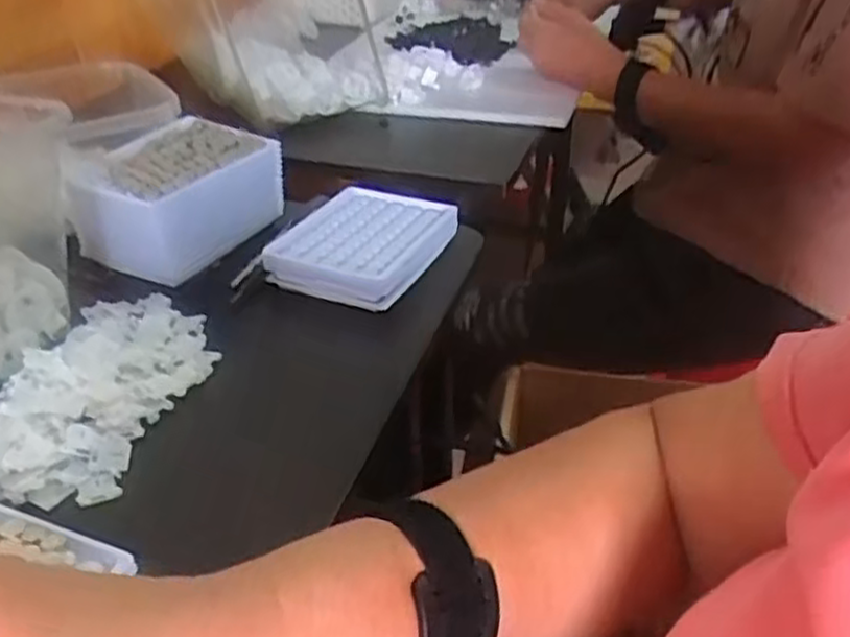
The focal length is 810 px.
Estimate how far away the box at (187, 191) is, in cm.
61.0
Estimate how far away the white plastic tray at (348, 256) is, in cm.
60.6
